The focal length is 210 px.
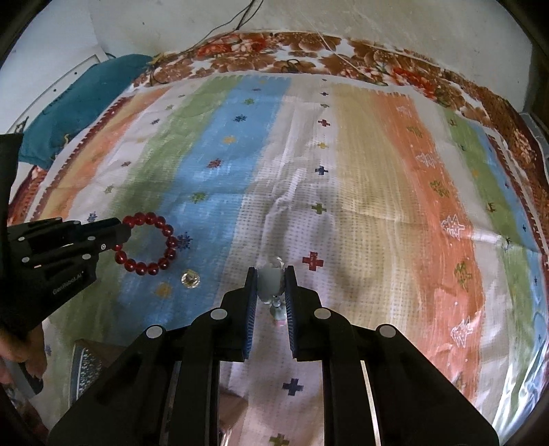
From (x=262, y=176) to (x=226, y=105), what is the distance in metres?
0.217

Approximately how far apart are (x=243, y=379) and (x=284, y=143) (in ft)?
0.924

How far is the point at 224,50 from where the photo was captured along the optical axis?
548mm

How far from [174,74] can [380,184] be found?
709 millimetres

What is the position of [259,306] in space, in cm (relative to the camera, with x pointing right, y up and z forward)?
(-1.2, -7.1, 17.2)

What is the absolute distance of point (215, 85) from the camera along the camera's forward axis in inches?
16.40

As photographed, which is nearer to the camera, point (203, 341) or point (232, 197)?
point (203, 341)

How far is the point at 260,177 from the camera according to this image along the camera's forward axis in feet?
0.815

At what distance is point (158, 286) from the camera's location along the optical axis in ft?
0.617

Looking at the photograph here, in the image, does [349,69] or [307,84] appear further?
[349,69]

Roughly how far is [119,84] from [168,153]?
23.79 inches

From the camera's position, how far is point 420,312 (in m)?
0.155

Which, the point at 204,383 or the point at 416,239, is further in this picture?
the point at 416,239

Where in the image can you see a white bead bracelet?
[270, 281]

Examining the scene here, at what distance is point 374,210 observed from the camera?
0.700 feet

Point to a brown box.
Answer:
(89, 363)

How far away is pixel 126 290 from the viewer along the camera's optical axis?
18.4cm

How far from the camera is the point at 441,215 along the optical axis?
20.8cm

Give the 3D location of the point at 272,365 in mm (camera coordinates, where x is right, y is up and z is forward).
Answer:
(-1, -115, 144)
